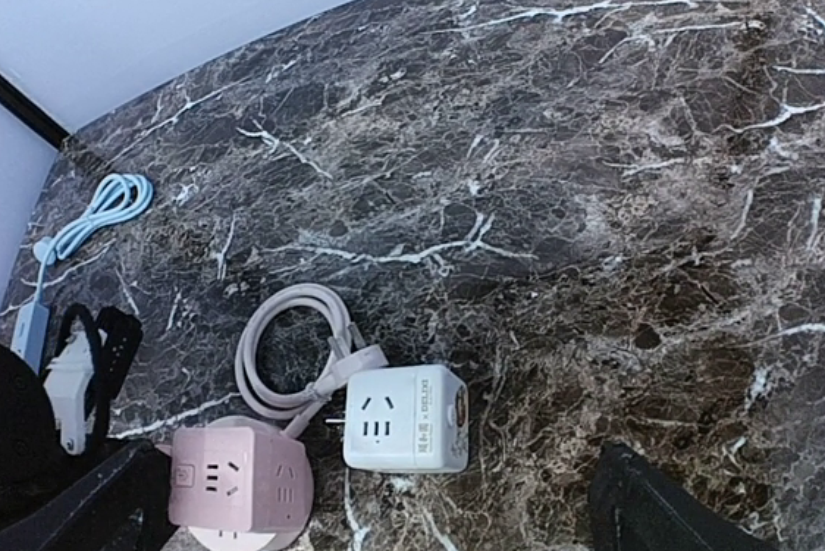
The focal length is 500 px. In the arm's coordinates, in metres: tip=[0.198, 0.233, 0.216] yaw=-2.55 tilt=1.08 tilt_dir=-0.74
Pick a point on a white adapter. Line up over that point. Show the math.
White adapter: at (407, 412)
Where the gripper would land: (525, 496)
Offset right in the picture ≈ -0.050 m
Offset up in the picture ≈ 0.048 m
Picture right, in the arm's axes = (cos(yaw), sin(yaw)) = (cos(-2.55), sin(-2.55)) = (-0.830, -0.558)
Picture up, in the arm's axes = (-sin(yaw), cos(yaw)) = (0.558, -0.830)
Move = offset right × picture right + offset up × picture up = -0.050 × (-0.830, -0.558) + 0.048 × (0.558, -0.830) = (0.068, -0.012) m
New position = tip + move = (0.198, 0.233) + (0.068, -0.012) = (0.266, 0.221) m
Length of the move = √(0.068² + (-0.012)²) = 0.069 m
Lined up before the move (within 0.02 m)? 0.069 ≥ 0.02, so no
